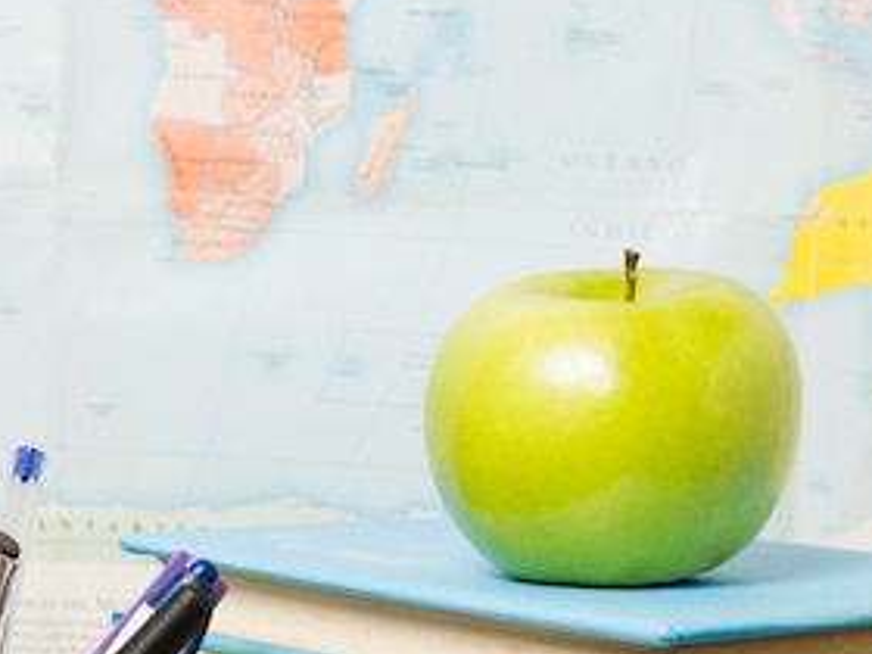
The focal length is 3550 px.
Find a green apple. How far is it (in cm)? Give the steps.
Position in the image: (615, 425)
Edge pixels: (428, 450), (798, 397)
Size in pixels = √((798 - 428)² + (450 - 397)²) = 374 px
True size ≈ 7.9 cm
Depth = focal length × true size / size in pixels = 3550 × 7.9 / 374 = 75.0 cm
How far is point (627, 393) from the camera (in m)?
0.741
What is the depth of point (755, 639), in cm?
70.0
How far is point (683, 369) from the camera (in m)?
0.742
